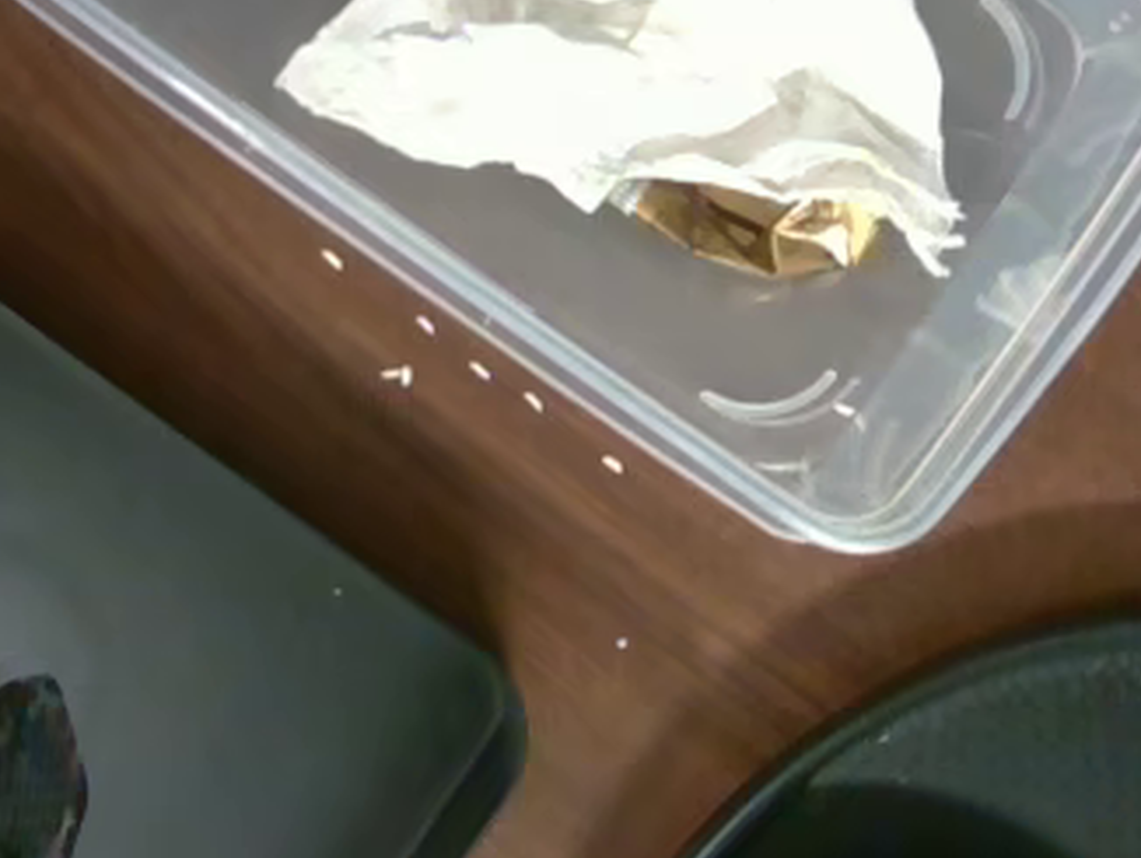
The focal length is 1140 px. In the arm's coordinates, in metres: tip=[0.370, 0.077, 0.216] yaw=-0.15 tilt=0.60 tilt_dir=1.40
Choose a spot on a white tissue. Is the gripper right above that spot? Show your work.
White tissue: pixel (624, 26)
Spot straight below the gripper: (624, 571)
Gap right in the picture ≈ -0.002 m
Gap up in the picture ≈ 0.140 m
Picture right, in the arm's axes = (cos(yaw), sin(yaw)) = (cos(-0.15), sin(-0.15)) = (0.989, -0.149)
Picture up, in the arm's axes = (-sin(yaw), cos(yaw)) = (0.149, 0.989)
Move = gap right × picture right + gap up × picture up = -0.002 × (0.989, -0.149) + 0.140 × (0.149, 0.989) = (0.019, 0.139) m
Goal = tip + move = (0.370, 0.077) + (0.019, 0.139) = (0.389, 0.216) m
Length of the move = √(0.019² + 0.139²) = 0.140 m
Lined up (within 0.02 m)? 0.140 ≥ 0.02, so no
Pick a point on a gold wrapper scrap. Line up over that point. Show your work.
Gold wrapper scrap: pixel (771, 239)
Spot straight below the gripper: (624, 571)
Gap right in the picture ≈ 0.037 m
Gap up in the picture ≈ 0.089 m
Picture right, in the arm's axes = (cos(yaw), sin(yaw)) = (cos(-0.15), sin(-0.15)) = (0.989, -0.149)
Picture up, in the arm's axes = (-sin(yaw), cos(yaw)) = (0.149, 0.989)
Move = gap right × picture right + gap up × picture up = 0.037 × (0.989, -0.149) + 0.089 × (0.149, 0.989) = (0.050, 0.083) m
Goal = tip + move = (0.370, 0.077) + (0.050, 0.083) = (0.420, 0.160) m
Length of the move = √(0.050² + 0.083²) = 0.097 m
Lined up before the move (within 0.02 m)? 0.097 ≥ 0.02, so no
